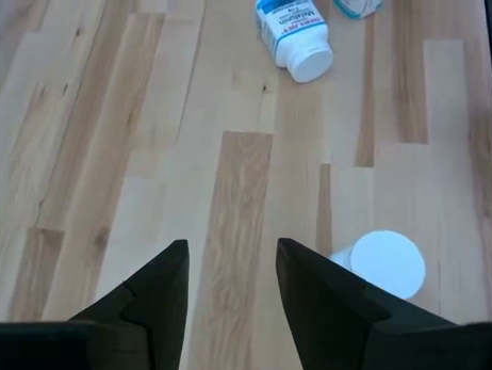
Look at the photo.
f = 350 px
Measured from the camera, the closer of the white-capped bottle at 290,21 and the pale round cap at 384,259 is the pale round cap.
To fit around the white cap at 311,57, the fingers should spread 4.0 cm.
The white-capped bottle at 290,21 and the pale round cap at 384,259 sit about 22.8 cm from each other.
